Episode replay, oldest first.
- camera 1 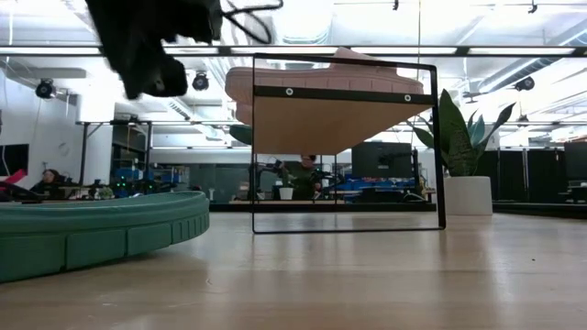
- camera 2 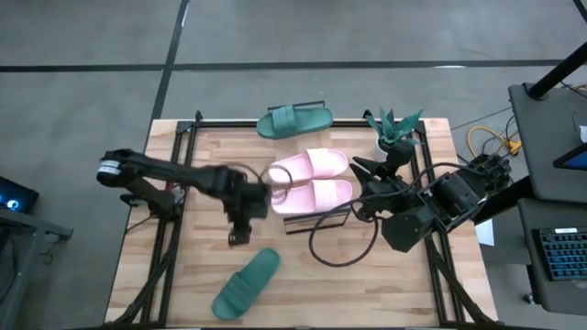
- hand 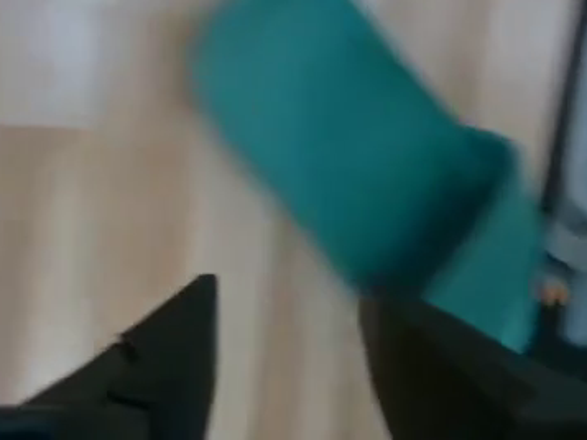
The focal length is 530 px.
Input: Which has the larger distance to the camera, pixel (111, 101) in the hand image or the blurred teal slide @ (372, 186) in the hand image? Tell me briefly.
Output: Farther: the blurred teal slide @ (372, 186) in the hand image
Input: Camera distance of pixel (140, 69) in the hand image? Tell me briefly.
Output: Around 21.1 cm.
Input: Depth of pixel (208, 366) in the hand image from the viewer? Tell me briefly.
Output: Around 8.8 cm.
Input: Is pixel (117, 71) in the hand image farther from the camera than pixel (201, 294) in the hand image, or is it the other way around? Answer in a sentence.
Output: That's pixel (117, 71) in the hand image.
